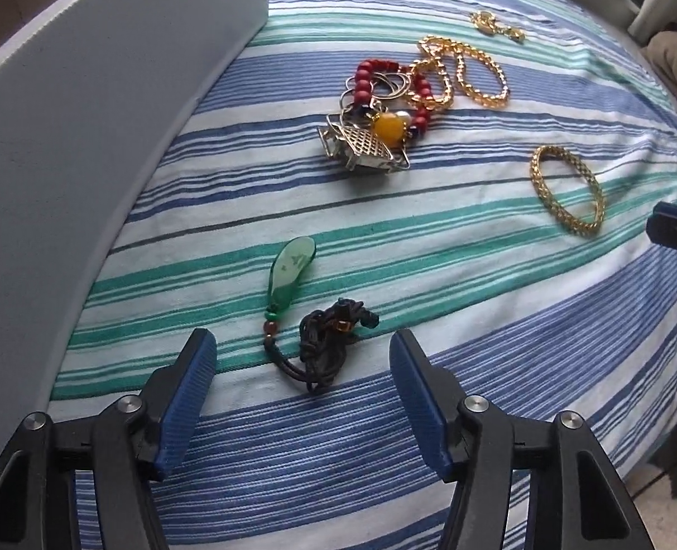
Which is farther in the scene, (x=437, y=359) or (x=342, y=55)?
(x=342, y=55)

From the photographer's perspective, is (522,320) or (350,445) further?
(522,320)

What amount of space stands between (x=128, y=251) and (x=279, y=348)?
0.080 metres

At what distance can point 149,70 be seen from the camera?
11.1cm

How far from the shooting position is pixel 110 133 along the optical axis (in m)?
0.104

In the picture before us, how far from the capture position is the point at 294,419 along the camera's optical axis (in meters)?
0.121

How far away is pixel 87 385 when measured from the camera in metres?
0.108

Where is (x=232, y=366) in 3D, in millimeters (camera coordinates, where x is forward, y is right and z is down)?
(124, -40, 35)

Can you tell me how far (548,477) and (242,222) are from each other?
14.7 centimetres

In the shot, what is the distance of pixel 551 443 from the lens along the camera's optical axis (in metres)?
0.070

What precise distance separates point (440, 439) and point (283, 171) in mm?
135

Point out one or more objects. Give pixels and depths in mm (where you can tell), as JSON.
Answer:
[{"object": "gold bead chain", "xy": [462, 70]}, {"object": "cardboard box", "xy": [42, 168], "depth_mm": 74}, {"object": "gold mesh charm", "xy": [363, 149]}, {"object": "striped bedsheet", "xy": [499, 324], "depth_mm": 149}, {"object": "green pendant", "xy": [292, 273], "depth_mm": 141}]

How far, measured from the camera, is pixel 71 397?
0.104 meters

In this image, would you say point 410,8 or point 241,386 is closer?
point 241,386

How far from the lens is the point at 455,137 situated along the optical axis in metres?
0.191

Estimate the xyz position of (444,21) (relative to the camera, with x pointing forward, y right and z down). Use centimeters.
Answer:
(26.0, 11.3, -24.4)

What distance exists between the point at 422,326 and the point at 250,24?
223 millimetres

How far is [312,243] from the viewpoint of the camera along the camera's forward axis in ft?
0.485
